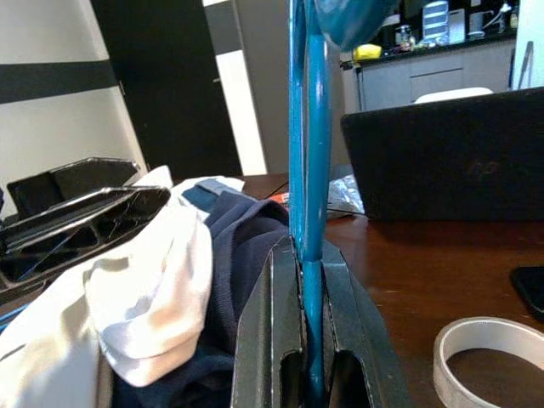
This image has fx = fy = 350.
**What's the z-distance of the spot at (226, 238) from the camera?**
Close to 0.24 metres.

**Tell me which of the spot at (524, 364) and the spot at (503, 169) is more distant from the lens.**
The spot at (503, 169) lies farther out.

**How far is the spot at (436, 214) from where the picture was taken?**
Estimated at 0.42 metres.

**Please compare the spot at (158, 388) and the spot at (328, 357) and say which is nearer to the camera.**
The spot at (328, 357) is closest.

